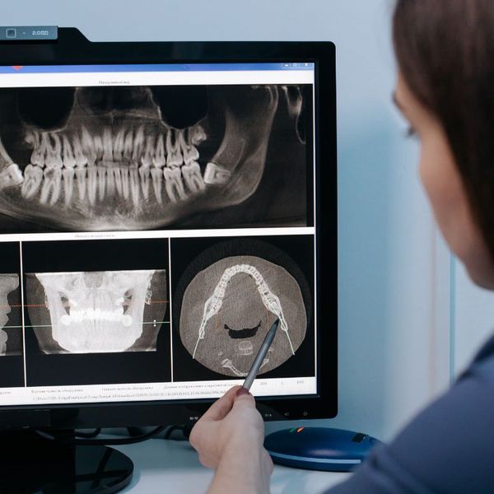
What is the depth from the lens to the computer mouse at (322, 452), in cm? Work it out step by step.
Edge pixels: (265, 436), (374, 447)
True size parallel to the image plane ≈ 8.9 cm
Apparent size = √((374 - 265)² + (447 - 436)²) = 110 px
Focal length ≈ 1240 px
Distance from the camera = focal length · true size / apparent size = 1240 · 8.9 / 110 = 100.3 cm
